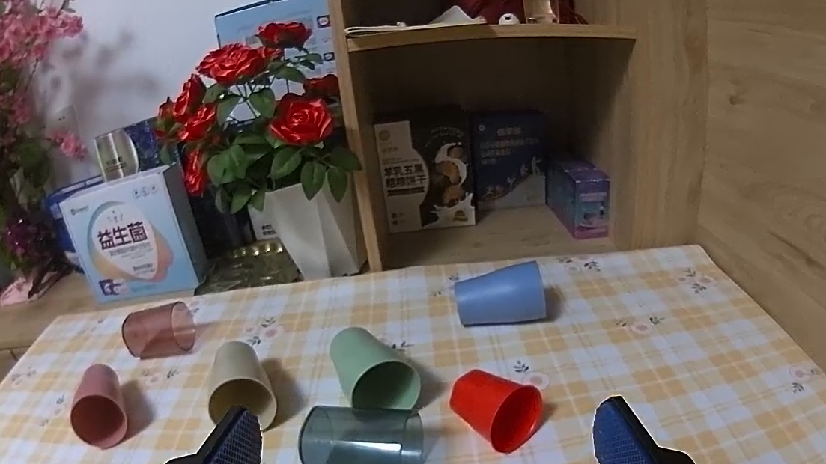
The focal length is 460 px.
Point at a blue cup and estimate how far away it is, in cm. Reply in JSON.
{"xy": [500, 292], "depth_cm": 54.2}
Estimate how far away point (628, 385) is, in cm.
44.7
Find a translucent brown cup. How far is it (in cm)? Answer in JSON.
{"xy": [159, 328], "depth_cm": 55.1}
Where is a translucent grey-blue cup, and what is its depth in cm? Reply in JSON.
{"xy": [362, 448], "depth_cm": 35.1}
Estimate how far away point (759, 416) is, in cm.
36.9
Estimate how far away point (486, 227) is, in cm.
88.9
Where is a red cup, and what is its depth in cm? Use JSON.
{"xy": [496, 408], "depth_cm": 37.1}
